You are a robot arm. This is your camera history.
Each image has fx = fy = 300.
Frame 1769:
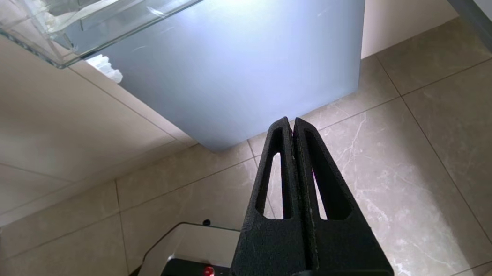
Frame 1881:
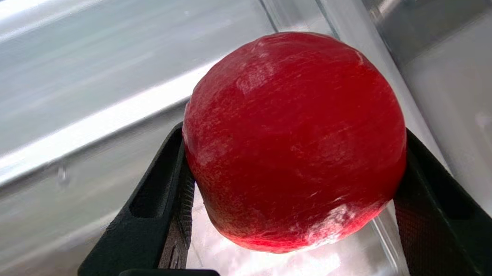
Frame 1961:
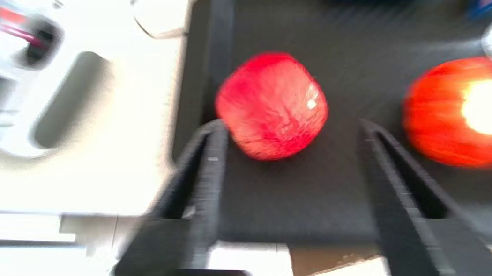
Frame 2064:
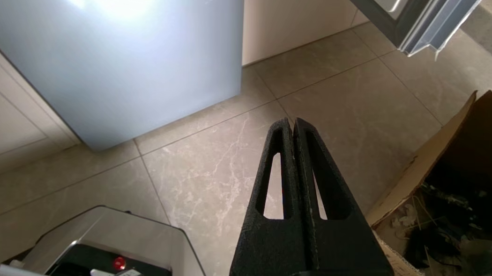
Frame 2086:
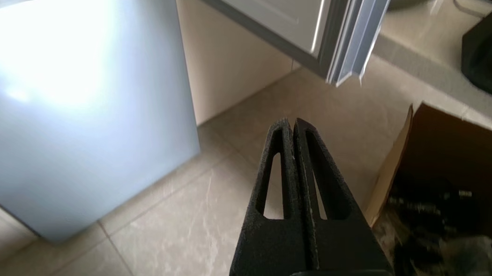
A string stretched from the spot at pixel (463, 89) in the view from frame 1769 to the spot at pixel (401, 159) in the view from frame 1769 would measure 0.35 m.
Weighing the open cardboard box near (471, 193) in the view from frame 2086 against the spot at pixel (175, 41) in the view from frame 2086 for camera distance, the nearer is the spot at pixel (175, 41) in the view from frame 2086.
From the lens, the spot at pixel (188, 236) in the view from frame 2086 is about 1.14 m away.
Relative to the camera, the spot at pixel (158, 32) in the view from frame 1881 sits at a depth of 0.25 m.
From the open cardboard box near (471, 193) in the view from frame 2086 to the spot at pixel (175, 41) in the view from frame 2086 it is 1.22 m.
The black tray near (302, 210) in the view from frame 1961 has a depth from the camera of 0.26 m.
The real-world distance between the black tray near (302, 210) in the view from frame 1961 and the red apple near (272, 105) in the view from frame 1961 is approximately 0.10 m.
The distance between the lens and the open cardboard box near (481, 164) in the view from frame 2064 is 1.06 m.
